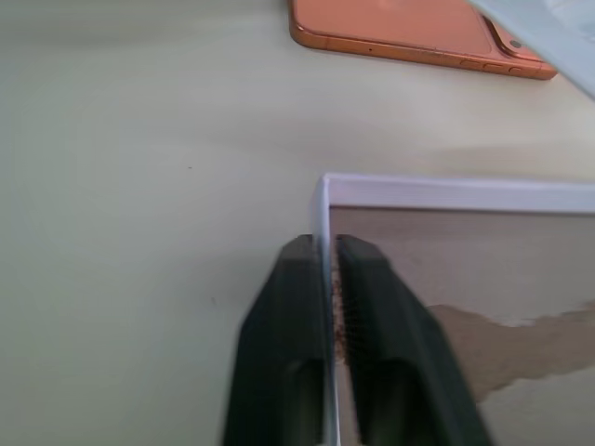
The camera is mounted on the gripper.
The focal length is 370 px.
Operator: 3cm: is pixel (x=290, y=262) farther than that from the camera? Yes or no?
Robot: yes
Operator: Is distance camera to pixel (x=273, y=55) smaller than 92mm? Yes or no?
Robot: no
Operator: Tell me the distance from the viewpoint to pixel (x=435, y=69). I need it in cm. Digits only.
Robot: 20.6
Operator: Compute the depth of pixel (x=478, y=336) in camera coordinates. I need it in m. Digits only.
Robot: 0.107
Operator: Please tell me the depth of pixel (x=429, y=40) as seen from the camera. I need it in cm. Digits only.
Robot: 20.4
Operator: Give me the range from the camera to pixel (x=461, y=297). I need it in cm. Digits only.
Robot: 11.2
